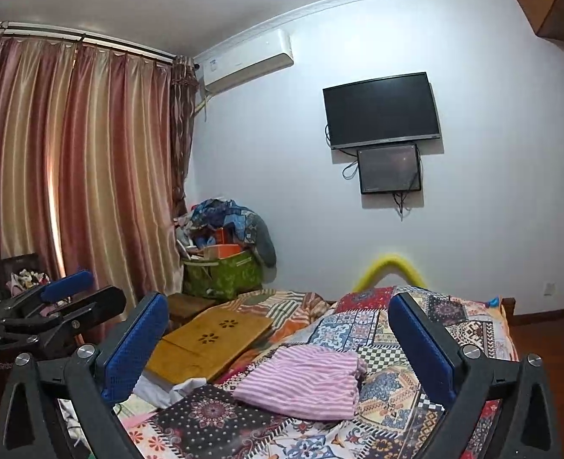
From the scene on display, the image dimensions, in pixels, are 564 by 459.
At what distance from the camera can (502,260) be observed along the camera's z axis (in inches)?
48.99

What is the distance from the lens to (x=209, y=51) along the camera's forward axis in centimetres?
207.1

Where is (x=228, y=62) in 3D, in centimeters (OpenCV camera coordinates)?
(-44.5, -140.9, 188.1)

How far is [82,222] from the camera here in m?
1.29

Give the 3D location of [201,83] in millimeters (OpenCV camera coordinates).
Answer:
(-777, -1403, 2182)

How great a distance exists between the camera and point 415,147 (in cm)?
138.3

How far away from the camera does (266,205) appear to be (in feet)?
6.67

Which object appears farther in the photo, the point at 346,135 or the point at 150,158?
the point at 150,158

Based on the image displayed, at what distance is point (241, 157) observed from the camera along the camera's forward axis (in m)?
2.09

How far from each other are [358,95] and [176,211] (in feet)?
5.60

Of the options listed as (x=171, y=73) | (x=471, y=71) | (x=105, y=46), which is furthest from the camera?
(x=171, y=73)

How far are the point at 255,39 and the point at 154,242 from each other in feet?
5.83

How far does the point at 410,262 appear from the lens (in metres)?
1.56

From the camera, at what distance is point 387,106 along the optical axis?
141.5cm

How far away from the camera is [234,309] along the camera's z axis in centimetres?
127.0

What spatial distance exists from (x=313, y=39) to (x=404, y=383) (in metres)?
2.13

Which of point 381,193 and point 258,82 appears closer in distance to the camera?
point 381,193

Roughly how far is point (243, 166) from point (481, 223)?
1.82 meters

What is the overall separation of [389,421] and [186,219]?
2.00m

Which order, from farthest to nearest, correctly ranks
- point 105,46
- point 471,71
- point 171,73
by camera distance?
point 171,73 > point 105,46 > point 471,71

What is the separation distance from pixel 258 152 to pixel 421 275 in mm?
1499

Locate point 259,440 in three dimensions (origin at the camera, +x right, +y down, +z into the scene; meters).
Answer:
(-0.040, 0.403, 0.383)

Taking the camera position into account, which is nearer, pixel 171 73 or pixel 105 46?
pixel 105 46
